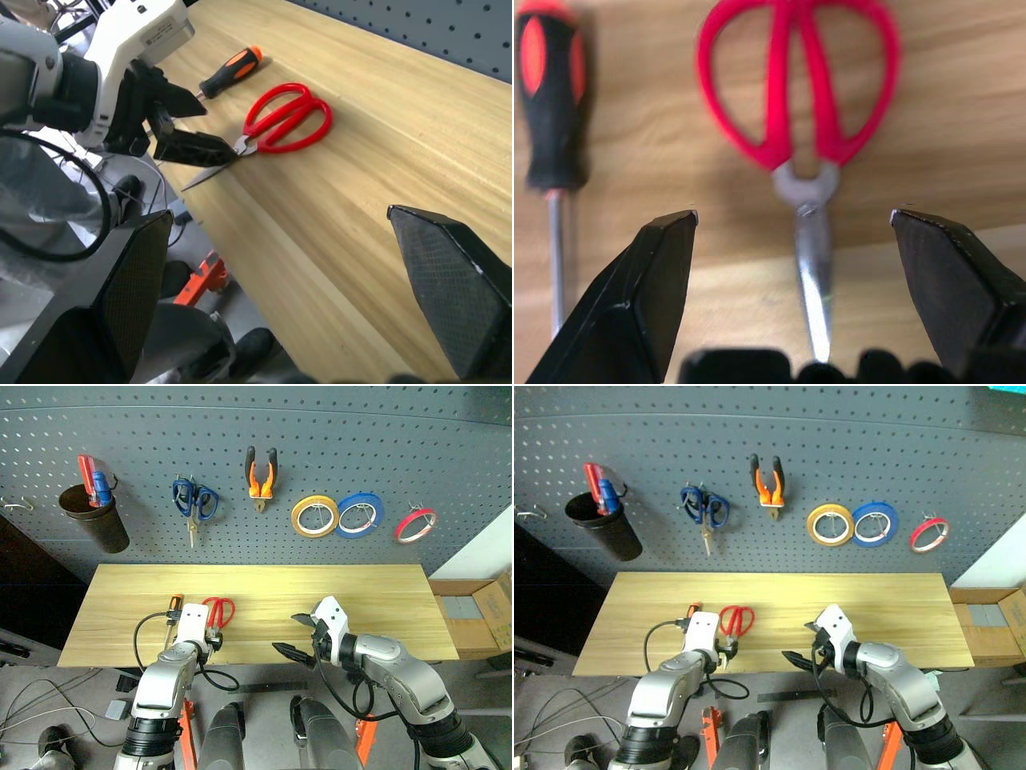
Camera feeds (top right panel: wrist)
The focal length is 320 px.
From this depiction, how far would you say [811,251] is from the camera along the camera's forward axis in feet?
0.435

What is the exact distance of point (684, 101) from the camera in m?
0.149

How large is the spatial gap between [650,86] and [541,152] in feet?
0.190

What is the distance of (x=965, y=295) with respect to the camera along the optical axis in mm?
68

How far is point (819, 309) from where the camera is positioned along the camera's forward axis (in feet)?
0.425

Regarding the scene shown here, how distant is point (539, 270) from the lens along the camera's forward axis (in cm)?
14.8

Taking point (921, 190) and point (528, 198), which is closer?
point (921, 190)

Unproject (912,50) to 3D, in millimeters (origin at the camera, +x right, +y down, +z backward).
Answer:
(64, -64, -138)

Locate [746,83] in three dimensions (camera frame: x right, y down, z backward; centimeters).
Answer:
(-1.0, -5.2, -14.7)

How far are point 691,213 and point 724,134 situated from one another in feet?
0.181

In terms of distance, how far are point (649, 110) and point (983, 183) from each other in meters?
0.152

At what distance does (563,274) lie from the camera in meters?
0.146

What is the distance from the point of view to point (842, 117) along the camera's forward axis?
0.139 m

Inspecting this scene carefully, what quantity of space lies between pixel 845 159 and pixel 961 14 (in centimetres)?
8.4

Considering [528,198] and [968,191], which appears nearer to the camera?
[968,191]

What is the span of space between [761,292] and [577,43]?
0.147m

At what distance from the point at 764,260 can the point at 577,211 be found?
9.2 centimetres

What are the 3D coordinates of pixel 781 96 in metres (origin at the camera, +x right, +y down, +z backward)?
(0.006, -0.044, -0.142)

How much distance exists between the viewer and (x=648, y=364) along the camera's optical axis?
0.216ft

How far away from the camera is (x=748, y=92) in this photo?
0.480 ft
